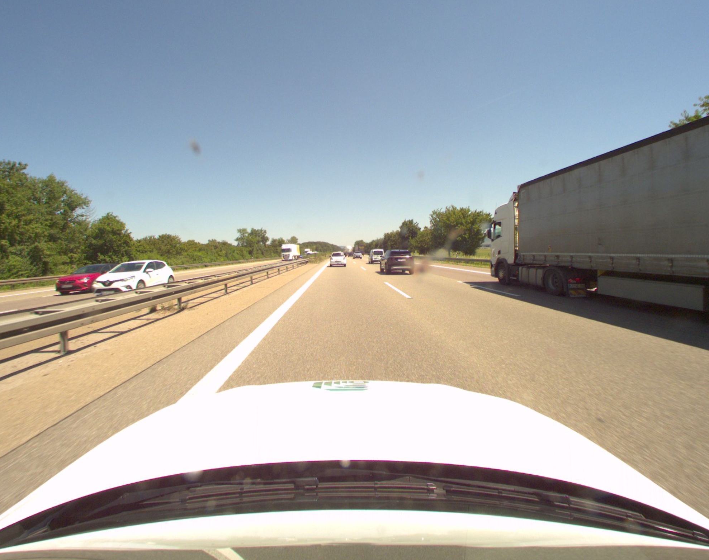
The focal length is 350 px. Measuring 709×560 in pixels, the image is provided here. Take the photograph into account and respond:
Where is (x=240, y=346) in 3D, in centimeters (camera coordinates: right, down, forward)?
(-189, 106, 573)

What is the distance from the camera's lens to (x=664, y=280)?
878 centimetres

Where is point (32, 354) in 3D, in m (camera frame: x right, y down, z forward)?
(-5.09, 1.15, 5.34)

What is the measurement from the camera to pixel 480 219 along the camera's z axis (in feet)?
168

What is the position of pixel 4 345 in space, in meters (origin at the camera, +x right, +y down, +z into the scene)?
(-4.19, 0.77, 4.01)

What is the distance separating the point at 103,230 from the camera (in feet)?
121

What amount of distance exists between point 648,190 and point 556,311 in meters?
3.40

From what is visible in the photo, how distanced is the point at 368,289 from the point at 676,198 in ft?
31.1

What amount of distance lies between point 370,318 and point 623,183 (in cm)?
733

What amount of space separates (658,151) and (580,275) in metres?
3.93

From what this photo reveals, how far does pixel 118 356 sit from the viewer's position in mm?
5141

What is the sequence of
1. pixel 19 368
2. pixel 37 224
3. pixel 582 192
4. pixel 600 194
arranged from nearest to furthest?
pixel 19 368
pixel 600 194
pixel 582 192
pixel 37 224

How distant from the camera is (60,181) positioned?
1760 inches

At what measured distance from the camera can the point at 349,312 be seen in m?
8.88

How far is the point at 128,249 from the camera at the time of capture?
39720 mm

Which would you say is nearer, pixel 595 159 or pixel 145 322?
pixel 145 322

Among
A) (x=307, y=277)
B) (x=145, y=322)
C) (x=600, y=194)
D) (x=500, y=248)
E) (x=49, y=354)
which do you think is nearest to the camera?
(x=49, y=354)

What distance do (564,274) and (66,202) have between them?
56678 mm

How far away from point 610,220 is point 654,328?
3692 millimetres

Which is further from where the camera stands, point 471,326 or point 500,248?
point 500,248

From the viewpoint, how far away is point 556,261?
38.9ft

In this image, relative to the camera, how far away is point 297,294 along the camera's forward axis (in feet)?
41.7

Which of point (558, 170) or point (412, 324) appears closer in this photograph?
point (412, 324)
